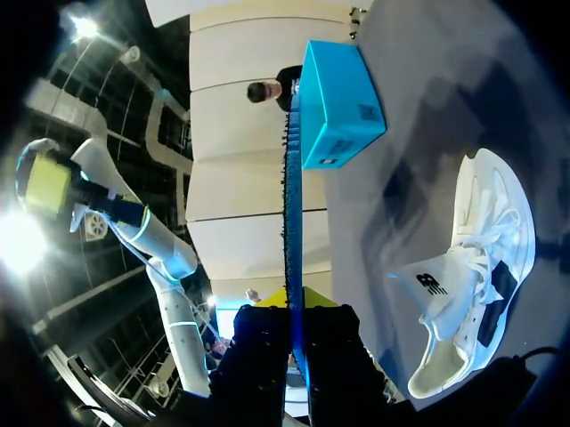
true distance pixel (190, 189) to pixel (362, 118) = 1.76 m.
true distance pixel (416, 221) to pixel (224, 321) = 2.17 m.
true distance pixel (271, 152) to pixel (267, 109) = 0.46 m.
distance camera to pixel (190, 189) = 1.63 m.
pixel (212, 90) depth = 1.46 m.
